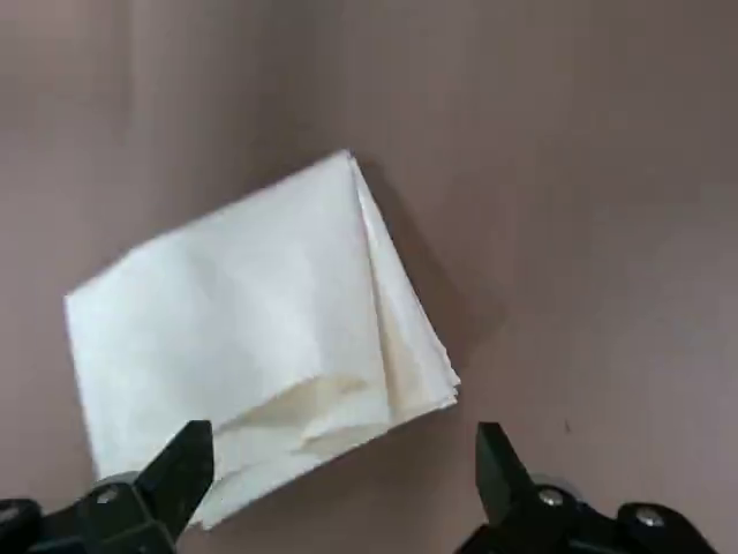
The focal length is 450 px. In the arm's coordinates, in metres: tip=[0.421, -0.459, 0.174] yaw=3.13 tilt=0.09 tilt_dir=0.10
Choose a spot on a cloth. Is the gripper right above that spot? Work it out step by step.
Cloth: at (254, 335)
Going straight down, the gripper lands at: (380, 334)
Error right in the picture ~ -0.083 m
Error up in the picture ~ -0.002 m
Picture right, in the arm's axes = (cos(yaw), sin(yaw)) = (cos(3.13), sin(3.13)) = (-1.000, 0.012)
Picture up, in the arm's axes = (-sin(yaw), cos(yaw)) = (-0.012, -1.000)
Move = error right * picture right + error up * picture up = -0.083 * (-1.000, 0.012) + (-0.002) * (-0.012, -1.000) = (0.083, 0.001) m
Goal = tip + move = (0.421, -0.459) + (0.083, 0.001) = (0.504, -0.458) m
Distance to move = sqrt(0.083**2 + 0.001**2) = 0.083 m
Lined up (within 0.02 m)? 0.083 >= 0.02, so no
